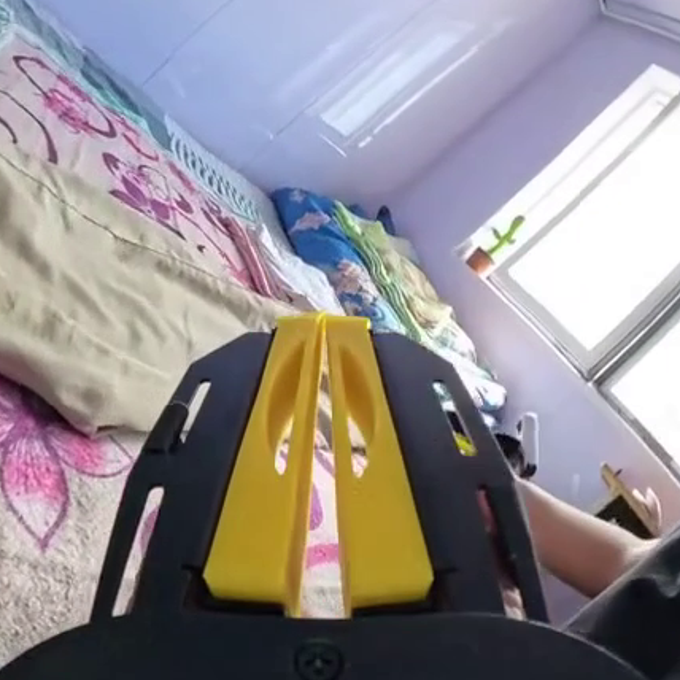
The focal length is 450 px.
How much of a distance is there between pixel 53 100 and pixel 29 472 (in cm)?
83.6

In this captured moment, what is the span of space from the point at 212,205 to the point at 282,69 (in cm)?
103.9

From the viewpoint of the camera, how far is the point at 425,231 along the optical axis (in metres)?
2.480

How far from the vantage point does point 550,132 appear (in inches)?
91.54

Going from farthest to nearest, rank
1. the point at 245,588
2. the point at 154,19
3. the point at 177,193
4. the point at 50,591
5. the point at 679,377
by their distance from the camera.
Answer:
the point at 679,377 > the point at 154,19 > the point at 177,193 > the point at 50,591 > the point at 245,588

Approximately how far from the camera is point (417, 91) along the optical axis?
87.63 inches

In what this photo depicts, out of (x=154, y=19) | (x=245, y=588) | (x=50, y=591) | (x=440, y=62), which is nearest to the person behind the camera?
(x=245, y=588)

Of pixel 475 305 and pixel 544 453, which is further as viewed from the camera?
pixel 475 305

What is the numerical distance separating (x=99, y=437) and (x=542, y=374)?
196.0 cm

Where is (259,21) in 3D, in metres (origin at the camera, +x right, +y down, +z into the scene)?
(-0.350, -1.397, 1.641)

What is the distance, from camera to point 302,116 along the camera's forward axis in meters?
2.057

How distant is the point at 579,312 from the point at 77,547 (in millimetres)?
2238

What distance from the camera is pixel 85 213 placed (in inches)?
22.42

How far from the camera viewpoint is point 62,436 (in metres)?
0.286

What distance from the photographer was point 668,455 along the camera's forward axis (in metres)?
1.733

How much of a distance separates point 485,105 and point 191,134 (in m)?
1.802

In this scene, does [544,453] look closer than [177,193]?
No

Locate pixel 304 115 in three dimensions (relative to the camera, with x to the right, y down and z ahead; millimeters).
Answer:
(-176, -1121, 2055)

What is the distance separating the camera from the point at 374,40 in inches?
75.75

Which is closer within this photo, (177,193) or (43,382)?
(43,382)

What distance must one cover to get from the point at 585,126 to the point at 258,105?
6.161ft

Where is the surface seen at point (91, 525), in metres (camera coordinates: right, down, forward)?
(-0.168, 0.128, 0.262)

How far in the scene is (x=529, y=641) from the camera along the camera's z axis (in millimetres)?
50
